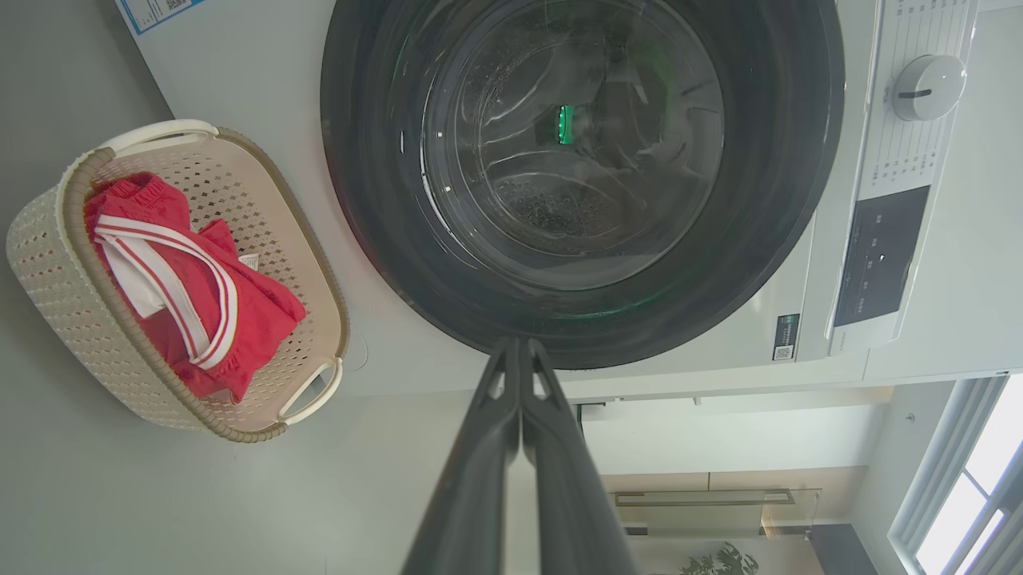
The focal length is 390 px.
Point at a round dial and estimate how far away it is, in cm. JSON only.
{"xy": [927, 76], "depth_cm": 33.4}
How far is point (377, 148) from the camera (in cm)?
39.1
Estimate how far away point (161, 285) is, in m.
0.342
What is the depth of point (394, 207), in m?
0.408
